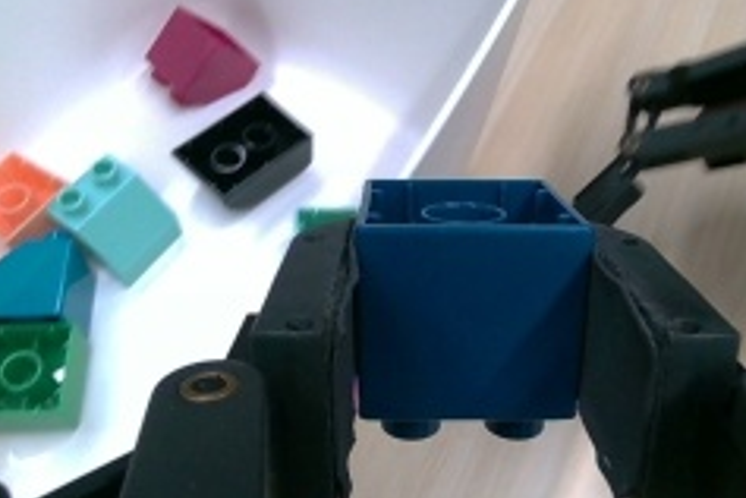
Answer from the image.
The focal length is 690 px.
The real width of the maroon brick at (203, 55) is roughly 41 mm.
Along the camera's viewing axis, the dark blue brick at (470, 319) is 96 mm out.
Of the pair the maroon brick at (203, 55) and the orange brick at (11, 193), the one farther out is the maroon brick.
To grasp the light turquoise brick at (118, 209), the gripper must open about 40 mm.
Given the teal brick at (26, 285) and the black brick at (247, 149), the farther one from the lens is the black brick.
